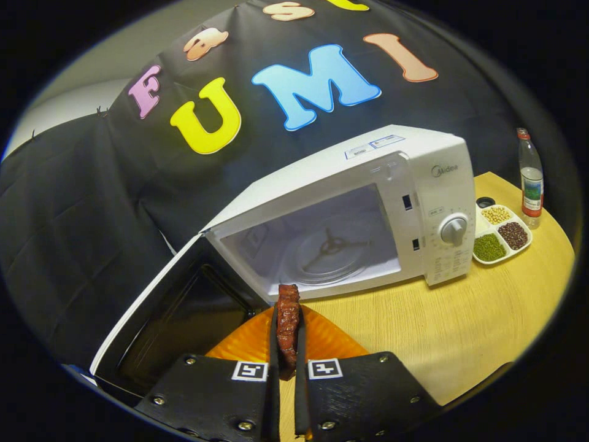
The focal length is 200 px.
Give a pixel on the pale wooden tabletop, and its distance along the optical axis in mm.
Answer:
(441,320), 194 mm

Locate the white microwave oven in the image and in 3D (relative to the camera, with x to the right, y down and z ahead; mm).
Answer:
[367,202], at (179, -52, 468)

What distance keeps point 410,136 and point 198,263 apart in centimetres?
36.4

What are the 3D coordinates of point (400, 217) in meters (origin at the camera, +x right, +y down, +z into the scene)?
(0.132, -0.007, 0.225)

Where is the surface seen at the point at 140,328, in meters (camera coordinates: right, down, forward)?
(-0.169, 0.134, 0.141)

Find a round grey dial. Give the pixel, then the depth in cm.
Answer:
(453, 229), 17.7 cm

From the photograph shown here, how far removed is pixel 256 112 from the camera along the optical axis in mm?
586

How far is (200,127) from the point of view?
64.1 cm

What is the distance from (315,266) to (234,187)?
50.8cm

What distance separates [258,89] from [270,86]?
44mm

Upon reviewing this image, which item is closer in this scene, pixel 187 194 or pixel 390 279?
pixel 390 279

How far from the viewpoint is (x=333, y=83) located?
1.574 feet

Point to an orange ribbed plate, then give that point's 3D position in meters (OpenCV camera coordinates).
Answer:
(327, 341), at (0.018, 0.071, 0.086)

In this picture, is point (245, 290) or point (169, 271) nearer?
point (169, 271)

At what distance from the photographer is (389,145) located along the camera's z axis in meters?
0.21

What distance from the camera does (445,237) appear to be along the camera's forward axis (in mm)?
188

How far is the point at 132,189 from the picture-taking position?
774 mm

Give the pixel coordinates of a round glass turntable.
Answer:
[327,252]

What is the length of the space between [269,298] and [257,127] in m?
0.60

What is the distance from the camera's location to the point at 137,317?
5.70 inches

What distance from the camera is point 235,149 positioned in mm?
667

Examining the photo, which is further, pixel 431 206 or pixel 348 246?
pixel 348 246

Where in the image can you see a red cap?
(523,136)
